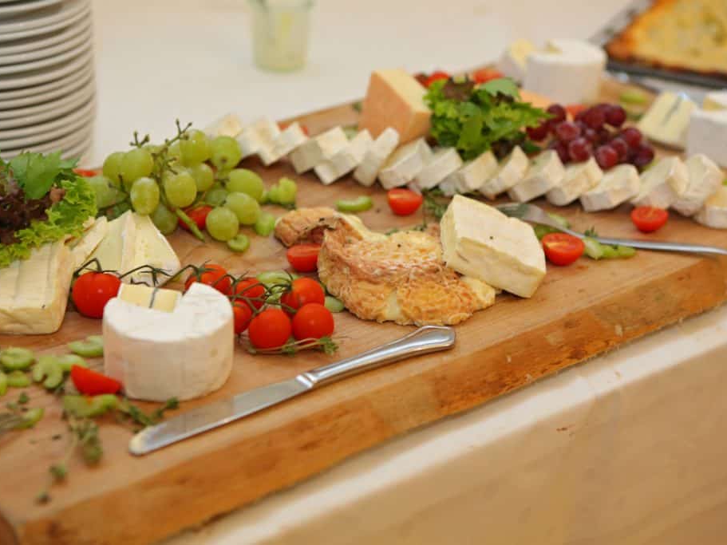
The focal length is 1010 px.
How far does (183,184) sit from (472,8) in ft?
8.08

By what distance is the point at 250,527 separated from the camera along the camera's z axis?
5.09 feet

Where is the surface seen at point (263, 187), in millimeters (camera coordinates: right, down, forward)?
(-240, -203, 2413)

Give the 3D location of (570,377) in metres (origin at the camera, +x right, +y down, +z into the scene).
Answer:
(0.41, 0.21, 1.99)

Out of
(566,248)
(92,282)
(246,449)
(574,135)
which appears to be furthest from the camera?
(574,135)

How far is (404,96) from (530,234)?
2.20ft

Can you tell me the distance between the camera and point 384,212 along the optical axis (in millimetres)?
2426

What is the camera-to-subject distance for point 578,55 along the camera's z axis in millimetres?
3166

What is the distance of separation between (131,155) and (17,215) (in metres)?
0.39

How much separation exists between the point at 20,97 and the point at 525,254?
3.77 ft

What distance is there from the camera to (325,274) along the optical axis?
203 cm

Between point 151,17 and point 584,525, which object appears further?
point 151,17

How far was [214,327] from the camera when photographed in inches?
61.9

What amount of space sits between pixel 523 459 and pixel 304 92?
5.85ft

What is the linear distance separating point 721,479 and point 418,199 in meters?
0.94

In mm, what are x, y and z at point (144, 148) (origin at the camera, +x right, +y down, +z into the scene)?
(-475, -269, 2183)

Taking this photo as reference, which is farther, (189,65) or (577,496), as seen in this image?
(189,65)

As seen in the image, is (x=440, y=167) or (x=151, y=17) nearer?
(x=440, y=167)

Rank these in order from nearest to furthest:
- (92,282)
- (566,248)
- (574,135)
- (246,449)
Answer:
(246,449) → (92,282) → (566,248) → (574,135)

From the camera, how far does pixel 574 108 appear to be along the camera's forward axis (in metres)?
2.97

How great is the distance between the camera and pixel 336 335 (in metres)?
1.89

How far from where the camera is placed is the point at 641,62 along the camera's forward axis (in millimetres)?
3640

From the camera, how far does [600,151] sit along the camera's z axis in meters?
2.60
